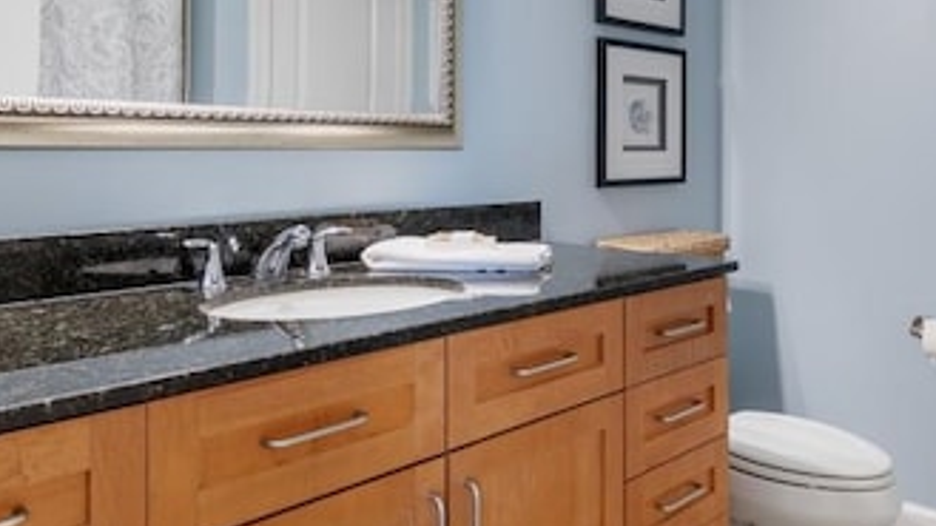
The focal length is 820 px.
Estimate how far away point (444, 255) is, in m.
1.502
